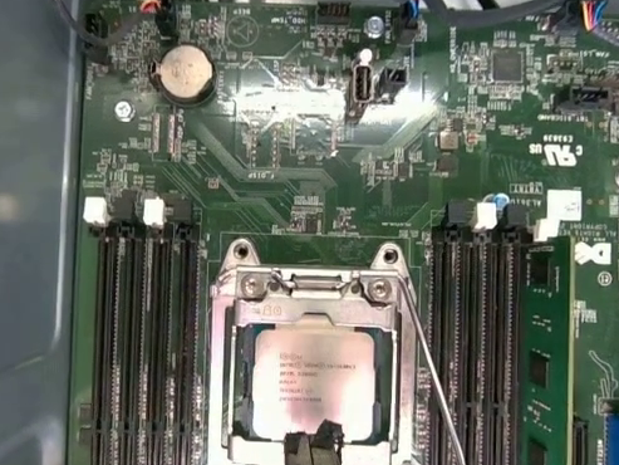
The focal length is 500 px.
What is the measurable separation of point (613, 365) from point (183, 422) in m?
0.164

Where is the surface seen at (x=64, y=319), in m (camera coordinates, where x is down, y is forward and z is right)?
(0.032, 0.176, -0.090)

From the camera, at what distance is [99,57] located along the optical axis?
0.187 metres

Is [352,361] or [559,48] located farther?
[559,48]

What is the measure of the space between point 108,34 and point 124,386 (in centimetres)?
13.5

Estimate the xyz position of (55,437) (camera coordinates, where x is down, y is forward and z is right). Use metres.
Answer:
(0.076, 0.175, -0.094)

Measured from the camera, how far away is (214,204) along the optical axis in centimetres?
18.8

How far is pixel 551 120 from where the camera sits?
19.8 cm

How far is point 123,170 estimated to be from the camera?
18.7 cm

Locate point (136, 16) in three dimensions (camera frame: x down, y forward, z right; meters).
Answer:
(-0.075, 0.172, -0.061)

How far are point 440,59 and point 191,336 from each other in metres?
0.142

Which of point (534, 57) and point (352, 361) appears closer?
point (352, 361)

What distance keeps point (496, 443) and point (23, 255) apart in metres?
0.177

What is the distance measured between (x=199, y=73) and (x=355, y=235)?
8.4 centimetres

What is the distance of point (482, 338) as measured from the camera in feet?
0.613

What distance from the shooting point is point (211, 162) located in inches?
7.44

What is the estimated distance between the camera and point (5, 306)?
0.140 meters

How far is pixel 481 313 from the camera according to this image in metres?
0.187

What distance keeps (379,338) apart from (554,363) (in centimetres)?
5.7

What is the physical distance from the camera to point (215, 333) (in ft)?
0.597

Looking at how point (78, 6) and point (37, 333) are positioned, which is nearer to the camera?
point (37, 333)
